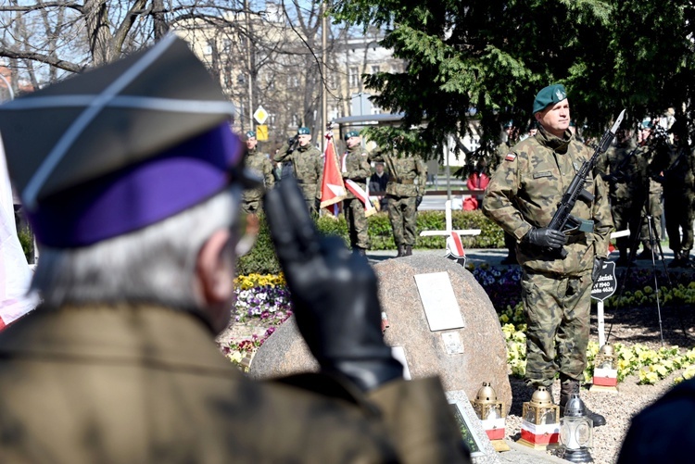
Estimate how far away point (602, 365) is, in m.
7.711
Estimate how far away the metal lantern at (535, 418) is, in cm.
610.5
